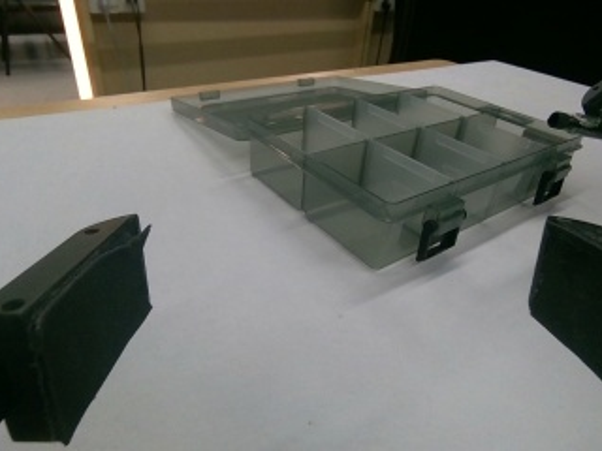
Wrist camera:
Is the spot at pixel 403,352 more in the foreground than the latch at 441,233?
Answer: yes
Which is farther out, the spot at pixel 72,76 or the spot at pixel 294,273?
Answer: the spot at pixel 72,76
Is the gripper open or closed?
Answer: It is open.
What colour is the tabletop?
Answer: White
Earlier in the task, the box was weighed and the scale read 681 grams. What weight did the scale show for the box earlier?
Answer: The scale showed 681 grams.
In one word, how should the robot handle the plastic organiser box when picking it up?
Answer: Gently
